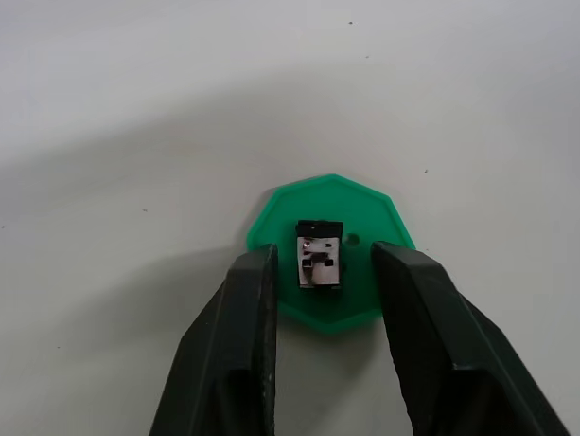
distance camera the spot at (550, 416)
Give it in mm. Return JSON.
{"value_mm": 55}
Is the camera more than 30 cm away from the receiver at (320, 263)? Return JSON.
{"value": false}
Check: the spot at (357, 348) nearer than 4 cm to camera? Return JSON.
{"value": false}
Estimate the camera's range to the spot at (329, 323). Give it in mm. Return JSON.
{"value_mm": 99}
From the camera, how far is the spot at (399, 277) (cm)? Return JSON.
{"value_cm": 7.8}
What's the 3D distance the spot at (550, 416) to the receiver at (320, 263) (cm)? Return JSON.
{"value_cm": 5.8}
